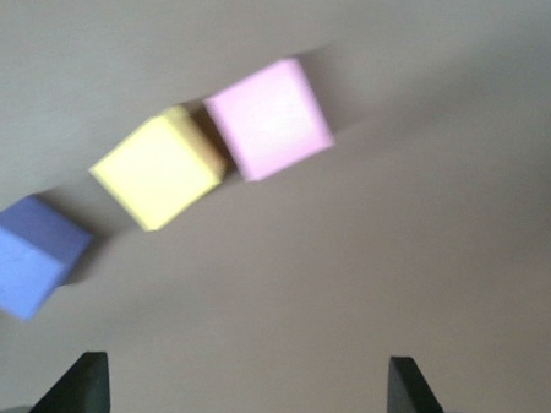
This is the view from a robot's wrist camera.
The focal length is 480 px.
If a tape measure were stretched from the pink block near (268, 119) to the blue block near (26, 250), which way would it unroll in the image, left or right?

left

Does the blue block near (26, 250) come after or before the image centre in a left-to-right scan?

before

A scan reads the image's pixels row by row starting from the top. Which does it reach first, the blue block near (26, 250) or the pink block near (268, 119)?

the pink block

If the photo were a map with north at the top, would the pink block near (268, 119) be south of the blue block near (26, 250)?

no

